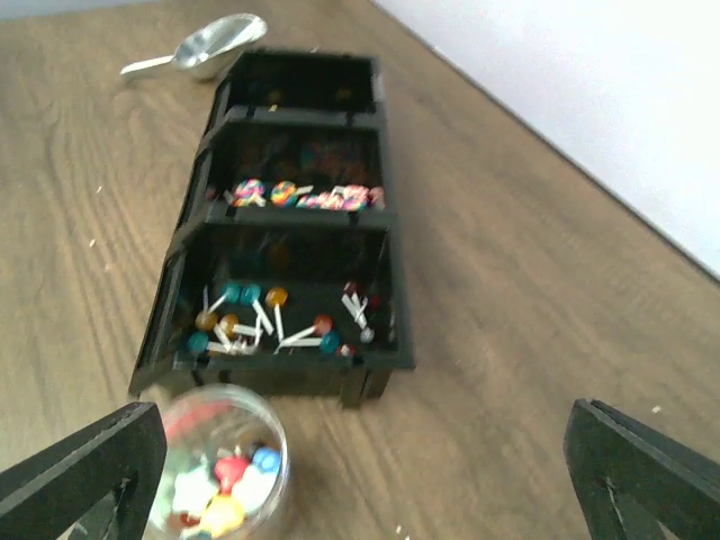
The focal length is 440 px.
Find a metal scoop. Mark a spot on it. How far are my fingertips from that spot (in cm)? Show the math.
Where the fingertips would meet: at (365, 428), depth ≈ 9.5 cm
Metal scoop: at (210, 50), depth ≈ 53.8 cm
Forward = object depth − fingertip depth = 53.8 − 9.5 = 44.3 cm
Right of the fingertips ≈ -18.3 cm
Down from the fingertips ≈ -30.6 cm
Total distance = √(forward² + right² + down²) = √(44.3² + (-18.3)² + (-30.6)²) = 56.9 cm
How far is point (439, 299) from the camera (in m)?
0.388
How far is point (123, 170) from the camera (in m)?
0.444
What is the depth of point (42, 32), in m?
0.580
